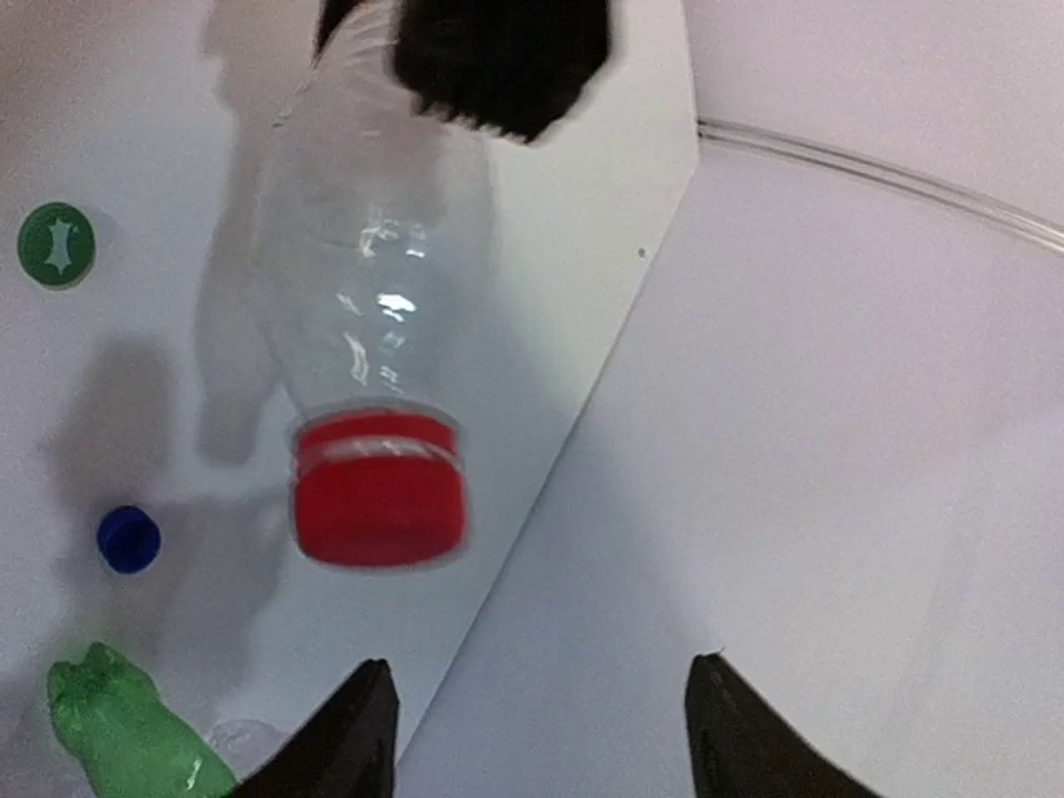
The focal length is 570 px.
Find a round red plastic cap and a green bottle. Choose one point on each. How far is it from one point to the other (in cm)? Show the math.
Round red plastic cap: pixel (374, 506), depth ≈ 9.3 cm
Green bottle: pixel (135, 748), depth ≈ 16.1 cm
Gap in the image plane ≈ 18.6 cm
Depth gap = 16.1 − 9.3 = 6.8 cm
Total distance = √(gap in the image plane² + depth gap²) = √(18.6² + 6.8²) = 19.8 cm
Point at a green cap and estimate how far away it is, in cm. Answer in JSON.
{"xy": [57, 240], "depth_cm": 14.4}
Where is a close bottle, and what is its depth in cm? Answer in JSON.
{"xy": [374, 211], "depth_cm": 9.8}
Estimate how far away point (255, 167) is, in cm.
22.0
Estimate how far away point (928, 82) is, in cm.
51.7
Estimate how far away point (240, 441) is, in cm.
26.5
